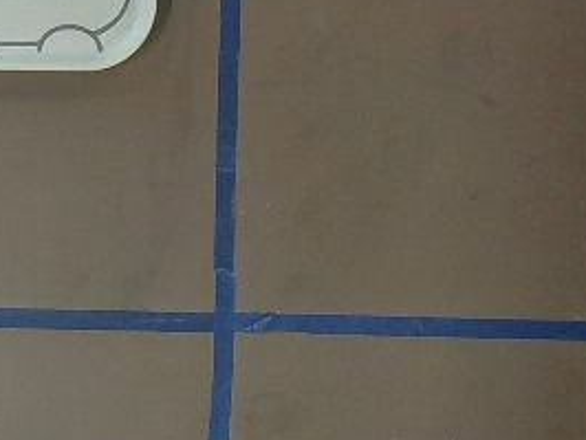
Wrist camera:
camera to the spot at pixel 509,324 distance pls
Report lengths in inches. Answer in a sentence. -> The z-distance from the camera to the spot at pixel 509,324 is 20.9 in.
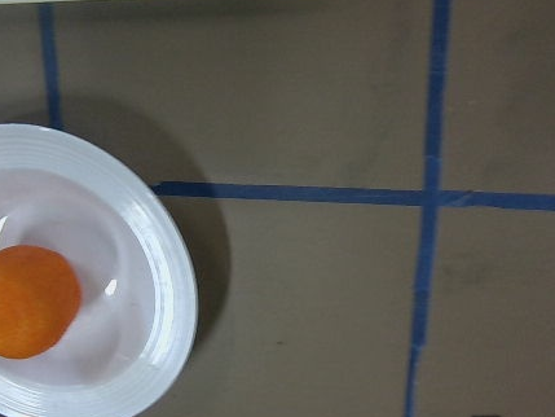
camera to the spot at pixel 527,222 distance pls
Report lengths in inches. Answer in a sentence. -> The z-distance from the camera to the spot at pixel 527,222 is 15.0 in.
